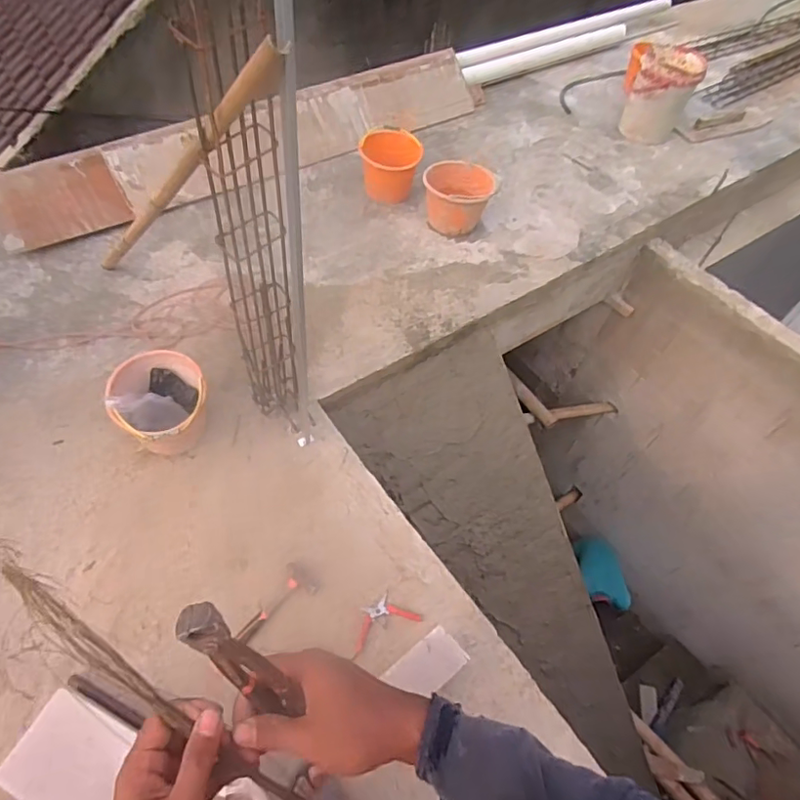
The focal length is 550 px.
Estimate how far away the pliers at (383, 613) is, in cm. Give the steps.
Opposite edges: (352, 656), (422, 617)
Physical size across the line of sight ≈ 22.2 cm
Size in the image = sqrt((422 - 352)^2 + (656 - 617)^2) = 80 px
Distance = focal length * physical size / size in the image = 550 * 22.2 / 80 = 152.6 cm
